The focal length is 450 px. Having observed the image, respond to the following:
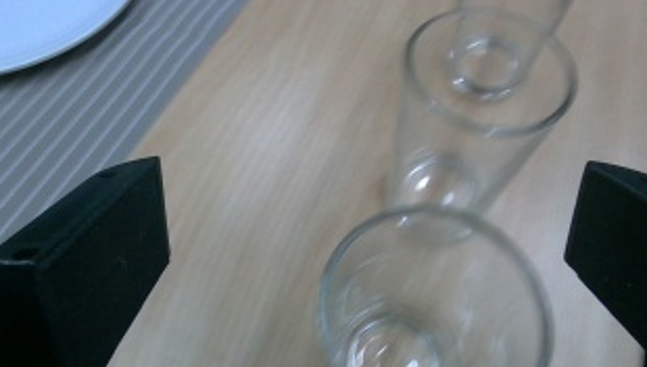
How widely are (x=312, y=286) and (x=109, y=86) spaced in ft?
0.66

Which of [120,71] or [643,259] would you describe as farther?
[120,71]

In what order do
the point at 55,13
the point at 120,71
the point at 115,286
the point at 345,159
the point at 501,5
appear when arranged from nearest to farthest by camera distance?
1. the point at 115,286
2. the point at 501,5
3. the point at 345,159
4. the point at 120,71
5. the point at 55,13

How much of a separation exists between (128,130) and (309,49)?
0.14 meters

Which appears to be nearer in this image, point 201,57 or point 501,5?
point 501,5

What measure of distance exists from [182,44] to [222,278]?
182 mm

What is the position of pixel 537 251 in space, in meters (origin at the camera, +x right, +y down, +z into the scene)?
(0.116, 0.037, 0.247)

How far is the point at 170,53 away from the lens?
325 mm

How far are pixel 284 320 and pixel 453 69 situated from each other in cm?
14.7

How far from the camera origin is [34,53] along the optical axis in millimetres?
317

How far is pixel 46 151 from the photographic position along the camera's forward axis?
0.29m

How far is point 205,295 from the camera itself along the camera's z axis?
0.24 metres

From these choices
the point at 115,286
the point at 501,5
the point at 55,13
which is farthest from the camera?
the point at 55,13

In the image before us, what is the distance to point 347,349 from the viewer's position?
0.22m

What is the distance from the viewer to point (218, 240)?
10.04 inches

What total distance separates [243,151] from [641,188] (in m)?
0.23

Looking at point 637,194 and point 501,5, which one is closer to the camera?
point 637,194

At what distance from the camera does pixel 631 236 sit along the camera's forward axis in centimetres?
8.0

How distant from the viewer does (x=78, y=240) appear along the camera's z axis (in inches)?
2.63

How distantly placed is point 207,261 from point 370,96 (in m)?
0.15

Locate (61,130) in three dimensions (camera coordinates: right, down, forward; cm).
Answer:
(-17.2, -3.5, 29.5)

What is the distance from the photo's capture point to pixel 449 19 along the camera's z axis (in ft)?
0.58

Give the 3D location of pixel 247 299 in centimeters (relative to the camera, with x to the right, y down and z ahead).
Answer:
(-4.0, 6.0, 23.9)
